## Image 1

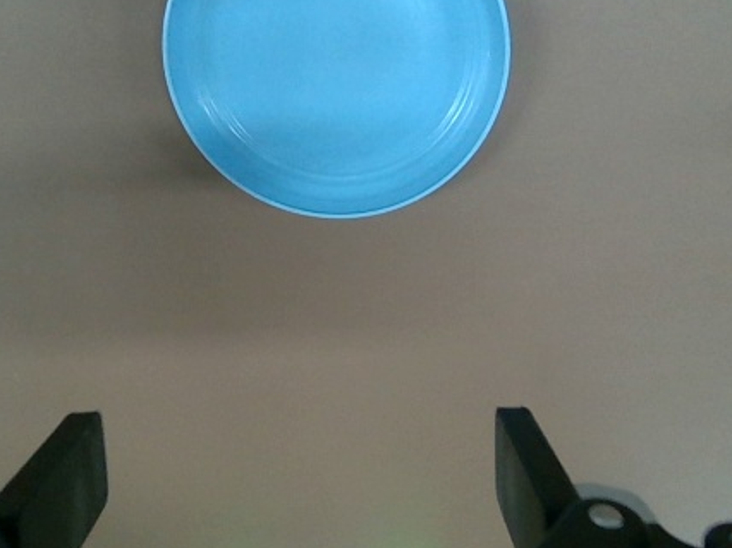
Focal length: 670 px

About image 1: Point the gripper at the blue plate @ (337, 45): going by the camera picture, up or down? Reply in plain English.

Up from the camera's view.

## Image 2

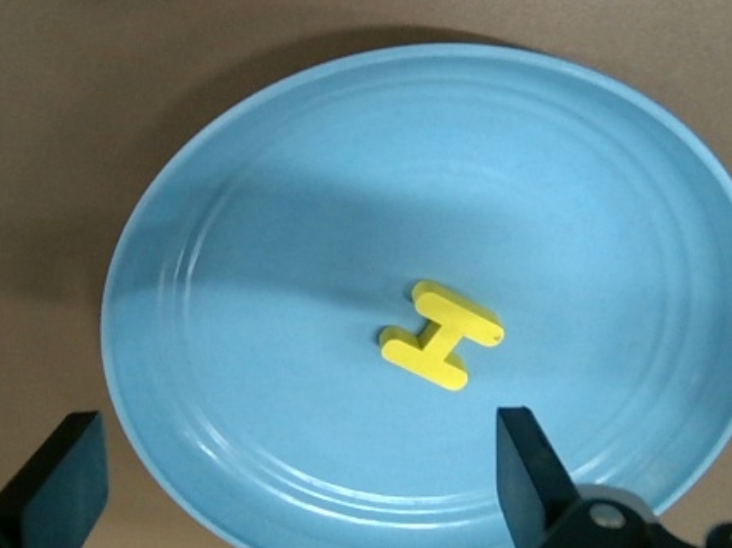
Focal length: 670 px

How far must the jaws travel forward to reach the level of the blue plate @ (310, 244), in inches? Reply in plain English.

Close to 1.8 inches.

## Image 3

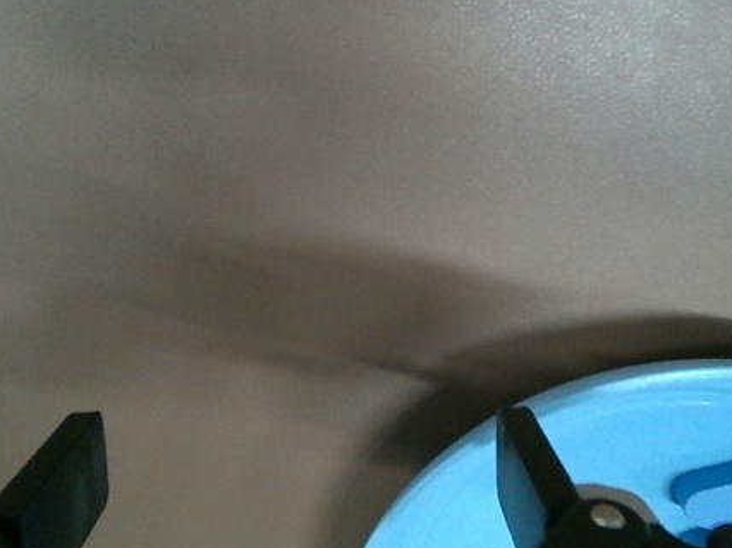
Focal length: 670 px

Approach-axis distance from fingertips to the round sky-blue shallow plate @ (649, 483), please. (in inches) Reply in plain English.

0.7 inches ahead.

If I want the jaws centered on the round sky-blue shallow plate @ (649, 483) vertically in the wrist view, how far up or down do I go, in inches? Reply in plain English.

Around 1.2 inches down, I think.

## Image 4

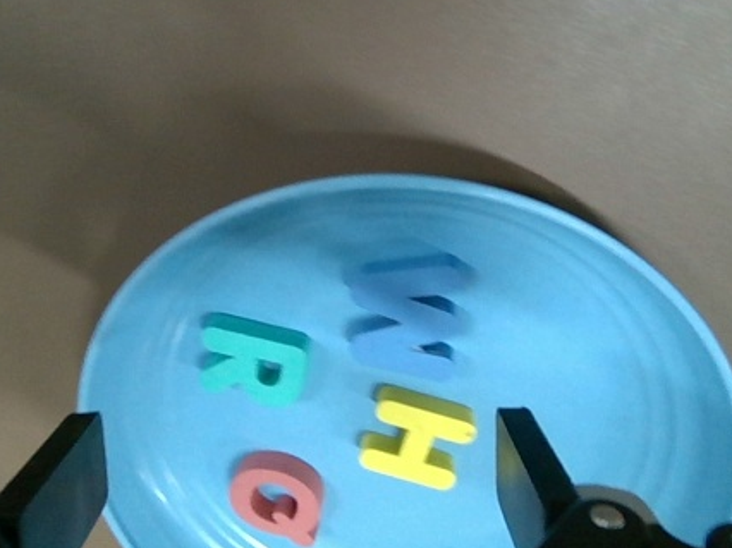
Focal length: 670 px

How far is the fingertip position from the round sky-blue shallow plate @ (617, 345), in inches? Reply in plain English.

Roughly 3.7 inches.

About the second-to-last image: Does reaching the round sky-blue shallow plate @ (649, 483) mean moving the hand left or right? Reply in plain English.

Easy: right.

